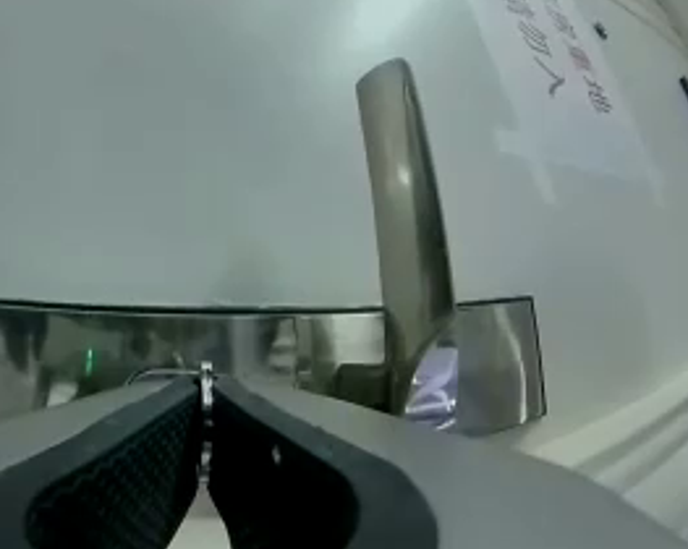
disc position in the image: Disc not found
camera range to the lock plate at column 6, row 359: 11.1 centimeters
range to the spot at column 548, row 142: 31.0 centimeters
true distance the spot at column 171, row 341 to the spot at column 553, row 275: 24.3 centimeters
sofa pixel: Sofa not found
